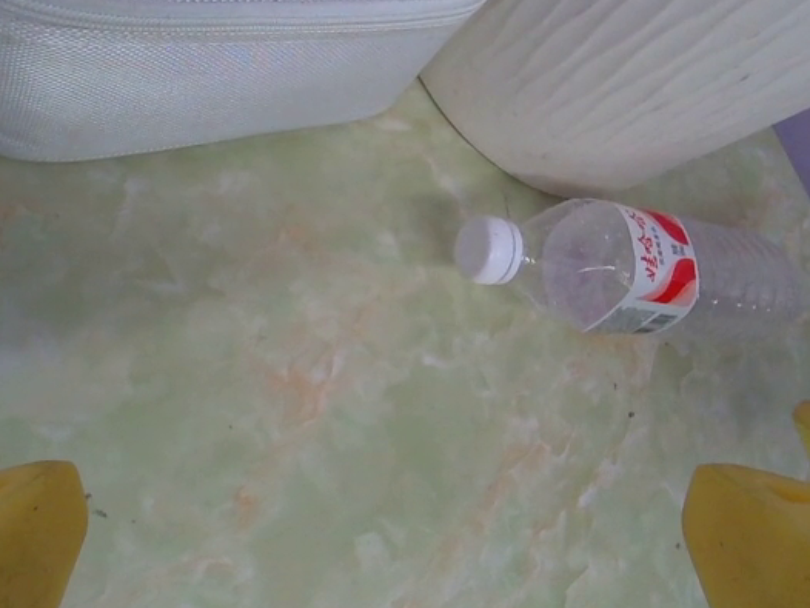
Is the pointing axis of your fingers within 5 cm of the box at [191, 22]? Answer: no
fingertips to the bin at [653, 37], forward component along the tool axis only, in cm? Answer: 20.3
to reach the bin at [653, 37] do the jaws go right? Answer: yes
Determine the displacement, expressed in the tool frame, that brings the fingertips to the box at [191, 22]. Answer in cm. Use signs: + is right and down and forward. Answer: [-6.1, -4.8, 13.0]
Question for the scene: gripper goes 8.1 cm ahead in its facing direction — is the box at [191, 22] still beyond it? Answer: yes
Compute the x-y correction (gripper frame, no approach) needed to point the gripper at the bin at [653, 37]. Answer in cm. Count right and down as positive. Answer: [11.3, -3.3]
